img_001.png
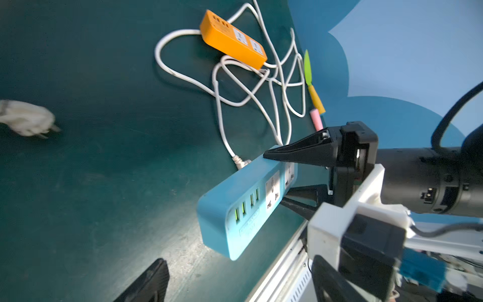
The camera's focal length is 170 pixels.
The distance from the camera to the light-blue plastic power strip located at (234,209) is 13.0 centimetres.
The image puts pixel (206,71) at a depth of 33.9 centimetres.
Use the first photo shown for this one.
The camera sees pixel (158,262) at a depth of 8.2 centimetres.
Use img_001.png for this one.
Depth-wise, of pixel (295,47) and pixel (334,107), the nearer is pixel (295,47).
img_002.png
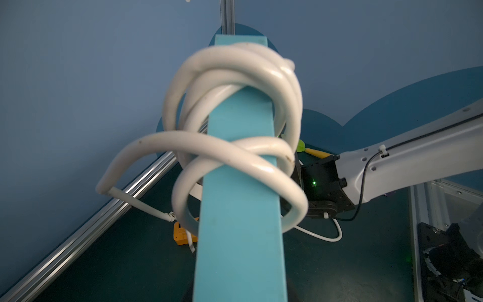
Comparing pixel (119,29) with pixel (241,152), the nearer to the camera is pixel (241,152).
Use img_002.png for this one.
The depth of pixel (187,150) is 6.6 centimetres.
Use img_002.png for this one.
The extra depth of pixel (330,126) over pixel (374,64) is 15.7 centimetres.
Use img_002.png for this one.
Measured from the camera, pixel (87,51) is 29.6 centimetres away.
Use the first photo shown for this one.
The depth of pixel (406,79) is 47.5 centimetres.
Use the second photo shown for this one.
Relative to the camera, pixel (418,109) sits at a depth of 46.9 centimetres.
